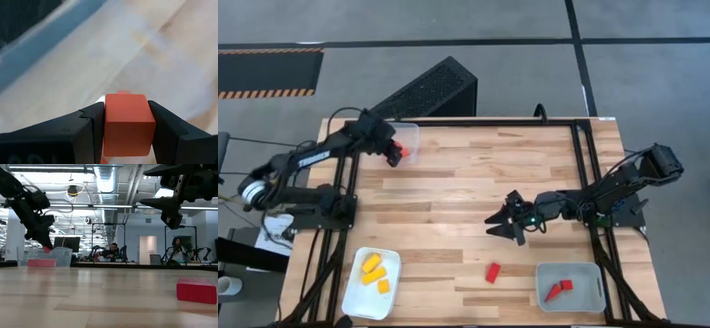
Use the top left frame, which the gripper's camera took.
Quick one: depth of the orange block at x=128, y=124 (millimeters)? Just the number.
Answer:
82
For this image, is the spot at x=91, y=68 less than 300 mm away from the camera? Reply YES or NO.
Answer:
YES.
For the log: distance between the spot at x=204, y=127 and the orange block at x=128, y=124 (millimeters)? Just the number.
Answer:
163
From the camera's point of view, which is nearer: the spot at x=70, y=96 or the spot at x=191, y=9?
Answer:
spot at x=70, y=96
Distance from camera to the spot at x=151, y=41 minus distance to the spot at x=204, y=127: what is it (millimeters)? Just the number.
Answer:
43
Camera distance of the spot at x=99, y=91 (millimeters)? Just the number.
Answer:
206
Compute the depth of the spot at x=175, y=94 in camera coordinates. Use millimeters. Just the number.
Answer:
205
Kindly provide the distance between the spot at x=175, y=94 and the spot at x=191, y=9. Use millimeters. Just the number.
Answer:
164
